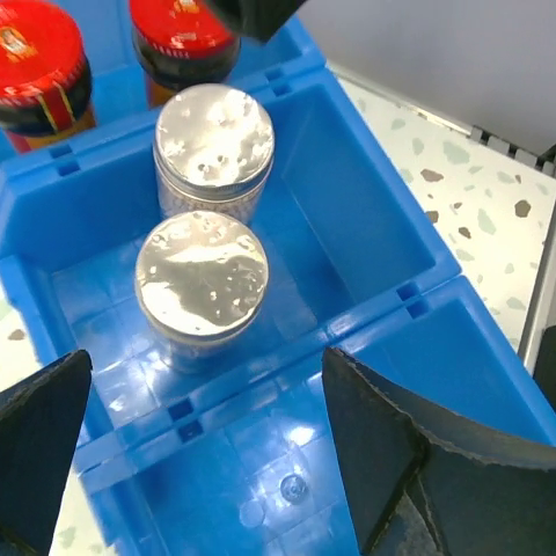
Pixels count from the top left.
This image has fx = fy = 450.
Q: distance gripper fingertips→the big blue divided bin near (x=355, y=249), in centimeters?
A: 20.7 cm
Q: What's the fingertip-to-target distance if the target is the silver-capped jar near (x=213, y=150), in centimeters?
A: 10.5 cm
